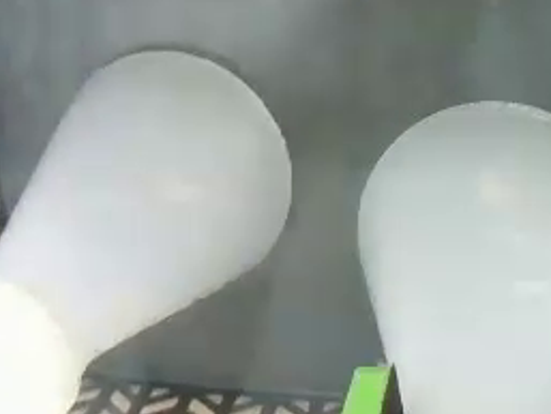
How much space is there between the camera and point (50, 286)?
162 mm

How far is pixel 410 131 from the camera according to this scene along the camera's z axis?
0.780 feet

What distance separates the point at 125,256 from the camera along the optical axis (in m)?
0.18

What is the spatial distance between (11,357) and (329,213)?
0.14 metres

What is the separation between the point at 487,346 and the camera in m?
0.14

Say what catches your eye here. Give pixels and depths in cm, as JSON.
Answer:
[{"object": "conical flask", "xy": [492, 245], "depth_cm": 17.6}]

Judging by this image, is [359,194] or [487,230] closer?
[487,230]

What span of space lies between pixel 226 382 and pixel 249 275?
2.05 inches

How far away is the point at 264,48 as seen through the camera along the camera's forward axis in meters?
0.25

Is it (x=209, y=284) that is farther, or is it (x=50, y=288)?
(x=209, y=284)

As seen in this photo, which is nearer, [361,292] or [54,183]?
[54,183]

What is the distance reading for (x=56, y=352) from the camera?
0.15 m

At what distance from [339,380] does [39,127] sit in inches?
5.87

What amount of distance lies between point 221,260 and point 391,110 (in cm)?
7.4

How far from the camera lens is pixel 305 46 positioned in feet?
0.82

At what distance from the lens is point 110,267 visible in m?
0.18

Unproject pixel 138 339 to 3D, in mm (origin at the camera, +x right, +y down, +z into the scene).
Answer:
(-57, 54, 313)

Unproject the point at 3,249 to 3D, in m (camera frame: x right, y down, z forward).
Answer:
(-0.064, 0.010, 0.176)
